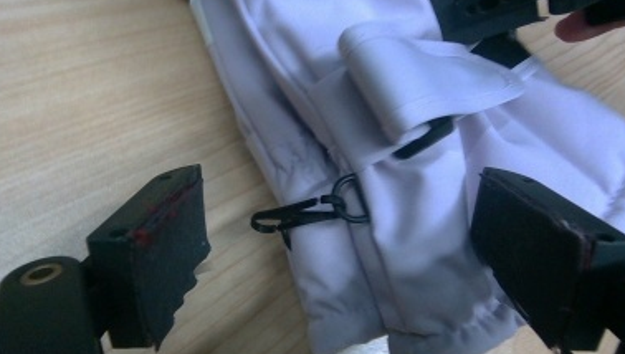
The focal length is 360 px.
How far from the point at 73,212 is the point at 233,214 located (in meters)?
0.048

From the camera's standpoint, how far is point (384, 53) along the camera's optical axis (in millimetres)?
83

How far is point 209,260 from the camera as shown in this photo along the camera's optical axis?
0.112 metres

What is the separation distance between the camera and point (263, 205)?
0.126 metres

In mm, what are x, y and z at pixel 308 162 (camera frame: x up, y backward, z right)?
(4, -98, -1)

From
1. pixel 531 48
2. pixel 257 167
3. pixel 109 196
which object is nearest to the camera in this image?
pixel 109 196

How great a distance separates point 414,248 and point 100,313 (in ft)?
0.226

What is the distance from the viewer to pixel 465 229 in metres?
0.094

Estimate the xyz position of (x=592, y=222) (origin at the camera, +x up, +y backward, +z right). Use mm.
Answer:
(-8, -66, 51)

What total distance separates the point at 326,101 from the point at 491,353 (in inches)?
4.28

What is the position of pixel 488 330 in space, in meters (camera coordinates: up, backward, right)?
(-0.037, -0.087, 0.042)

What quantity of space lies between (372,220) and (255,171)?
0.181 feet

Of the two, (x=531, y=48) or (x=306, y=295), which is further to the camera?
(x=531, y=48)

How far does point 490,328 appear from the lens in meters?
0.087

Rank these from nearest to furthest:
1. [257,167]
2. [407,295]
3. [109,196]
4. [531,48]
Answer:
[407,295] < [109,196] < [257,167] < [531,48]

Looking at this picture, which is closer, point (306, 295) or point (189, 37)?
point (306, 295)

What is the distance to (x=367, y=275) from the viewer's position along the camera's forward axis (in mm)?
93

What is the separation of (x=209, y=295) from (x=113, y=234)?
0.172 feet

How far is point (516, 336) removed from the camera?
5.30 inches

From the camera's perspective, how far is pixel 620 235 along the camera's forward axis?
0.063 m

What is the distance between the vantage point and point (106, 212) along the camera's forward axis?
0.356 ft

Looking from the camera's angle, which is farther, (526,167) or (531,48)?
(531,48)

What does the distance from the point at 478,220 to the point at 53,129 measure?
13.1 centimetres
